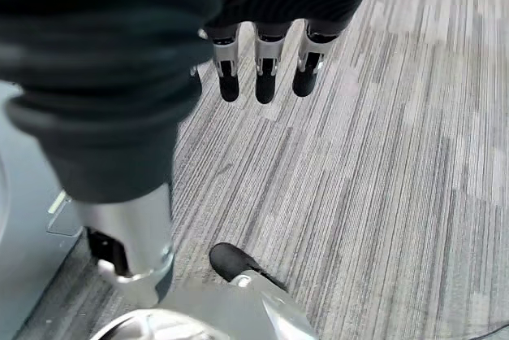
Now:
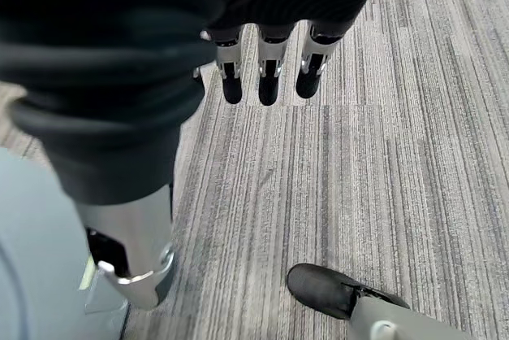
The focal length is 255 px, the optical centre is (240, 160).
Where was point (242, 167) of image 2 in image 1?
[208, 154]
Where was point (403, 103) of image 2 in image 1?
[347, 146]
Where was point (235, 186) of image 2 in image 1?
[196, 168]
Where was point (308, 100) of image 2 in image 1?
[278, 117]
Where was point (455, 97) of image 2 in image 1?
[387, 154]
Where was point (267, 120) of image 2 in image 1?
[241, 123]
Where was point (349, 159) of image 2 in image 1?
[291, 176]
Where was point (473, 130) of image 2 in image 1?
[387, 184]
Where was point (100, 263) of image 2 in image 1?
on the gripper
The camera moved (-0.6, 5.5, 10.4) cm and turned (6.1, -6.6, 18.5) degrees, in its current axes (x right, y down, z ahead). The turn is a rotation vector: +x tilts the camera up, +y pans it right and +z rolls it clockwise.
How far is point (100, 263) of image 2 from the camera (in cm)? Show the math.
Match in image 1: it moves with the camera, so can't triangulate
Estimated depth ≈ 7.5 cm
